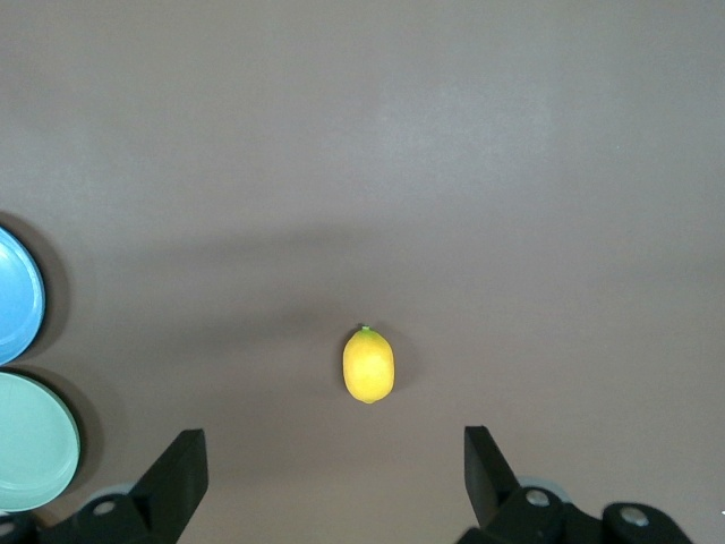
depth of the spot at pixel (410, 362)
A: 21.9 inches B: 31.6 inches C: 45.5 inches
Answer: A
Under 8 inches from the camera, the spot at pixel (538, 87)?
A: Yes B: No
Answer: B
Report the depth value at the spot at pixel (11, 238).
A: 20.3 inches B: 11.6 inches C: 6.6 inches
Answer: A
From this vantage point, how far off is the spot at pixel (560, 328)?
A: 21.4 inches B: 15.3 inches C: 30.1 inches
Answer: A
